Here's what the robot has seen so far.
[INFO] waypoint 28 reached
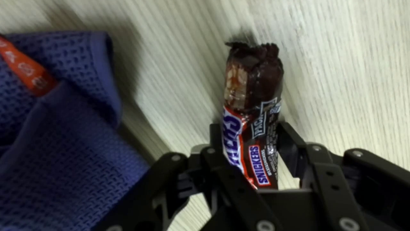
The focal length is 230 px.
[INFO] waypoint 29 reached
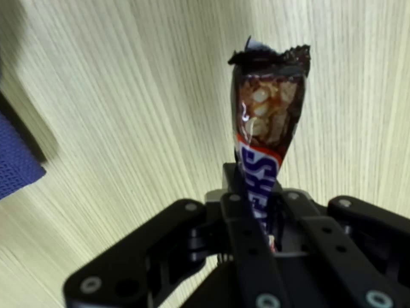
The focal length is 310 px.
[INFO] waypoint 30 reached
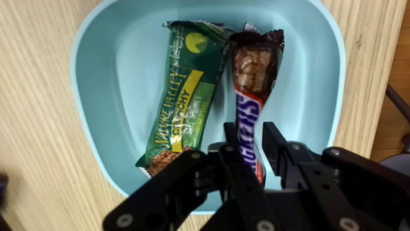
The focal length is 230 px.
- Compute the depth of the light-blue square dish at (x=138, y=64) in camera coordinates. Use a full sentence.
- The z-distance from the camera to the light-blue square dish at (x=138, y=64) is 183 mm.
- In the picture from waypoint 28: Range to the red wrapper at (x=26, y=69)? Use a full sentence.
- Measured from the camera, the red wrapper at (x=26, y=69) is 117 mm away.
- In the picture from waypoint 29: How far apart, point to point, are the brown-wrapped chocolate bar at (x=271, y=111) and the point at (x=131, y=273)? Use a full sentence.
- The brown-wrapped chocolate bar at (x=271, y=111) and the point at (x=131, y=273) sit about 80 mm from each other.
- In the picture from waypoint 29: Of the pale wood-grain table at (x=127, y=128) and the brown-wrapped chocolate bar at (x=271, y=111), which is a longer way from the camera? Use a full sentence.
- When the pale wood-grain table at (x=127, y=128) and the brown-wrapped chocolate bar at (x=271, y=111) are compared by camera distance, the farther is the pale wood-grain table.
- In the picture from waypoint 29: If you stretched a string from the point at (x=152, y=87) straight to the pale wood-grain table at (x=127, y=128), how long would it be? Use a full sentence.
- The segment joining the point at (x=152, y=87) and the pale wood-grain table at (x=127, y=128) has a length of 42 mm.
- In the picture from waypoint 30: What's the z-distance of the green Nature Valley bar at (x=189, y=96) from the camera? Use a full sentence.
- The green Nature Valley bar at (x=189, y=96) appears at a camera distance of 163 mm.
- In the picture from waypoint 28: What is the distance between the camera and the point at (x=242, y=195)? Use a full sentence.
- The point at (x=242, y=195) appears at a camera distance of 83 mm.
